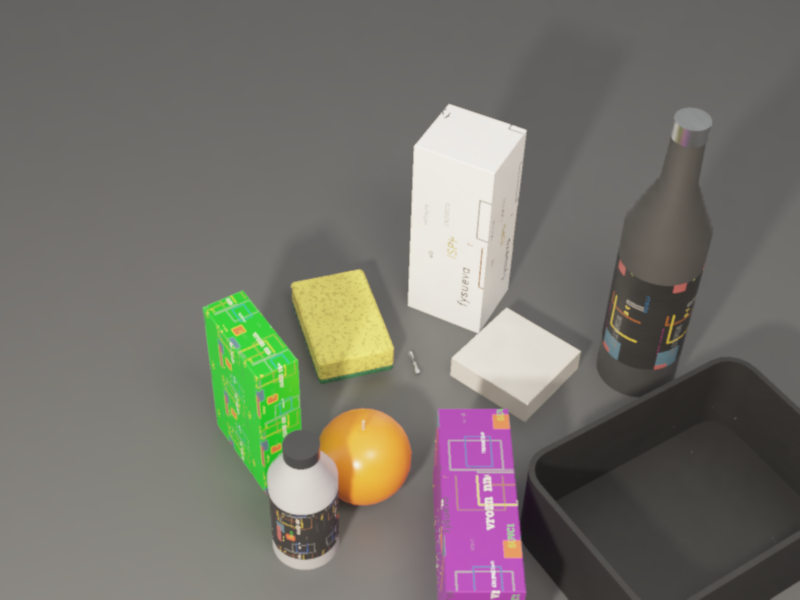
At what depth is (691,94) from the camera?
5.122ft

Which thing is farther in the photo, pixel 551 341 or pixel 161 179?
pixel 161 179

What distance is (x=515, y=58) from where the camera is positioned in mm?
1604

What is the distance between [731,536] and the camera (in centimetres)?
111.9

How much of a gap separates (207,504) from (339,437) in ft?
0.450

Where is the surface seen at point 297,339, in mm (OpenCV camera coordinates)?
(-100, 39, 1271)

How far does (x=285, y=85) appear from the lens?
155.5 cm

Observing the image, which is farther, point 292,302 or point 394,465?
point 292,302

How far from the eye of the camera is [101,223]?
54.33 inches

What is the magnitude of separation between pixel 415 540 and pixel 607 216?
467 millimetres

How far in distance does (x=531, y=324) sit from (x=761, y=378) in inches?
9.01

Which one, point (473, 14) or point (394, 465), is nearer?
point (394, 465)

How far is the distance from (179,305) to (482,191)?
343 millimetres

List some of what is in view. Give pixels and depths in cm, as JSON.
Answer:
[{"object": "box", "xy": [476, 507], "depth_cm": 101.7}, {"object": "bottle", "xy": [303, 502], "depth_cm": 102.3}]

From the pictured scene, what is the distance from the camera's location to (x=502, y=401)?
1210 millimetres

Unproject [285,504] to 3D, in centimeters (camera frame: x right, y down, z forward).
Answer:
(-9.0, 16.2, 102.8)

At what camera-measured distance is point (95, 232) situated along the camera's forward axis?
1370 millimetres

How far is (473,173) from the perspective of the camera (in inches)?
45.09
